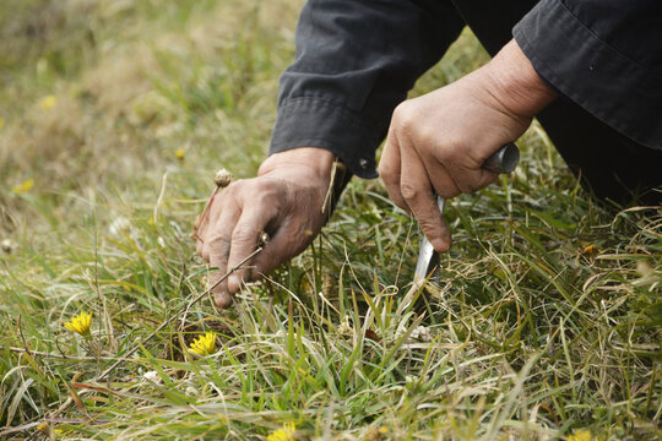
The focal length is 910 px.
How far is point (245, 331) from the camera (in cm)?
73.9
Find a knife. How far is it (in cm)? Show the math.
Position in the image: (490, 164)
Edge pixels: (414, 279), (513, 143)
Size in pixels = √((513 − 414)² + (279 − 143)²) = 168 px
Real size ≈ 12.9 cm
Distance = focal length × real size / size in pixels = 910 × 12.9 / 168 = 69.9 cm
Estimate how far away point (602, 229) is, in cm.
81.7
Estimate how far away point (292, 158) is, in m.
0.824
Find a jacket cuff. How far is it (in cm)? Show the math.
Position in the image: (326, 132)
Edge pixels: (278, 114), (375, 148)
Size in pixels = √((375 − 278)² + (148 − 114)²) = 103 px
Real size ≈ 9.4 cm
Distance = focal length × real size / size in pixels = 910 × 9.4 / 103 = 83.0 cm
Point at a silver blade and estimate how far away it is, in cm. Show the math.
Position in the image: (427, 251)
Edge pixels: (421, 279), (439, 197)
Size in pixels = √((439 − 421)² + (279 − 197)²) = 84 px
Real size ≈ 7.0 cm
Distance = focal length × real size / size in pixels = 910 × 7.0 / 84 = 75.8 cm
